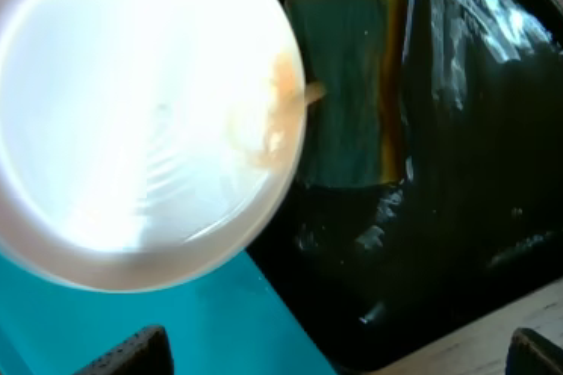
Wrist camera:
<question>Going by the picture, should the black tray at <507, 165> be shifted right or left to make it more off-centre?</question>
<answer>right</answer>
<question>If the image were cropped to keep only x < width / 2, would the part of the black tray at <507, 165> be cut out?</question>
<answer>yes</answer>
